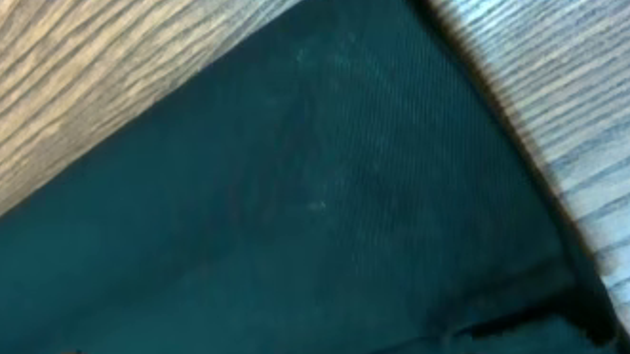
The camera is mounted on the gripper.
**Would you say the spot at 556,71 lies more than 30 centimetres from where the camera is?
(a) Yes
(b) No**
(b) No

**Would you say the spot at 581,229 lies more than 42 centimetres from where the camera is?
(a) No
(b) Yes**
(a) No

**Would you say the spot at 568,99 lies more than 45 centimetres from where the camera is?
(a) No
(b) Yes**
(a) No

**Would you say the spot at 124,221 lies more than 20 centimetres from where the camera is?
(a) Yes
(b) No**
(a) Yes

